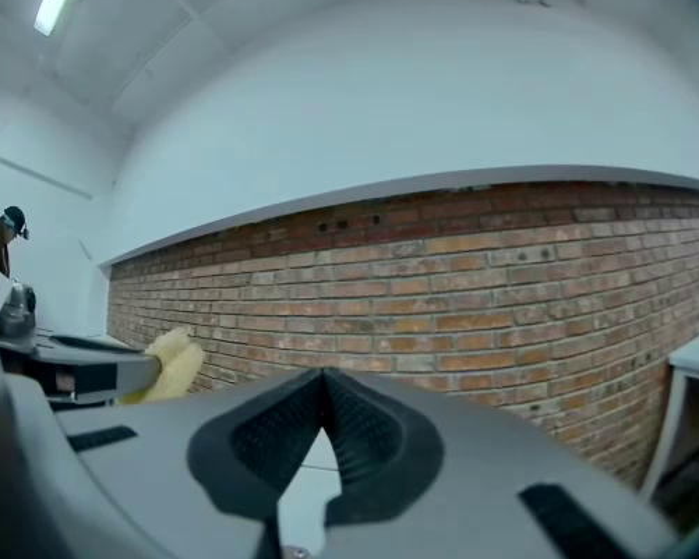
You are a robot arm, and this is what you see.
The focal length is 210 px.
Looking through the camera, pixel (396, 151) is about 55.2 centimeters away.
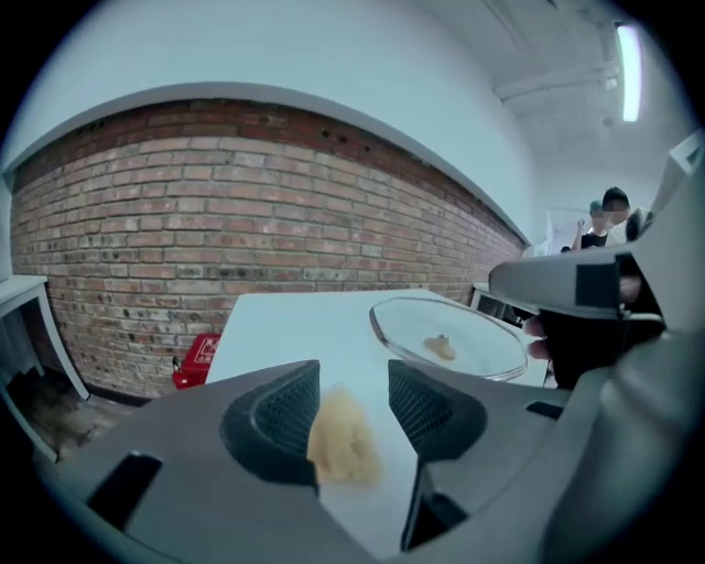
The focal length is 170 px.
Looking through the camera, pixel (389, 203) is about 73.5 centimeters away.
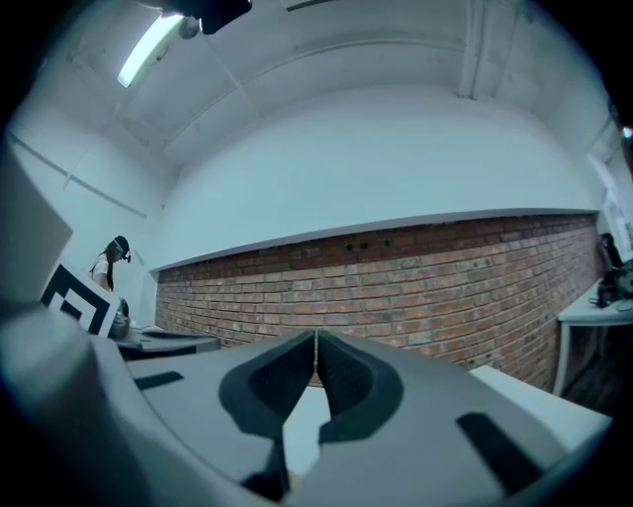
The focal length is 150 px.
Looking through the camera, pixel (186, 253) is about 97.7 centimeters away.
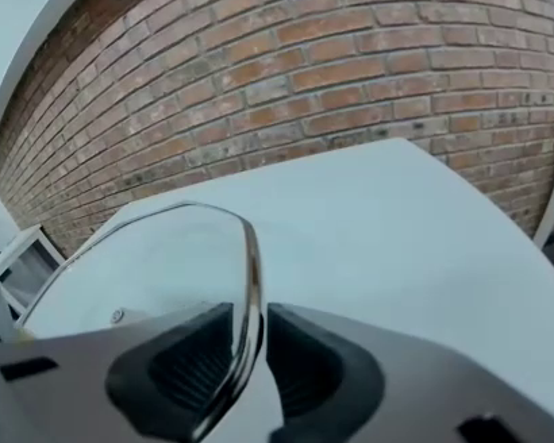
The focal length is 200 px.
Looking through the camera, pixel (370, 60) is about 38.4 centimeters away.
